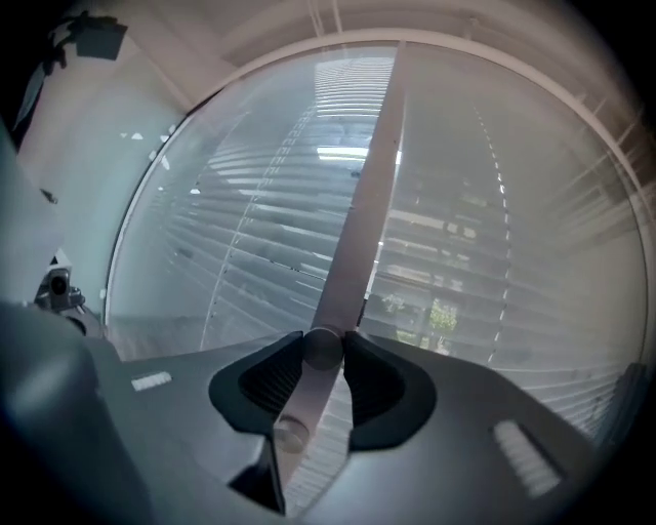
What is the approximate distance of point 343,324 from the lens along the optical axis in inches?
3.95

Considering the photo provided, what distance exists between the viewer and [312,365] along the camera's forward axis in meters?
0.095

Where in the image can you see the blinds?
(246,237)

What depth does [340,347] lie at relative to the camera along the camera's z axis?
3.69 inches

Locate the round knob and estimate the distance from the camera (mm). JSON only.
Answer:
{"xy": [324, 349], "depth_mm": 95}

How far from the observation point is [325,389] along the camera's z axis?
0.095m
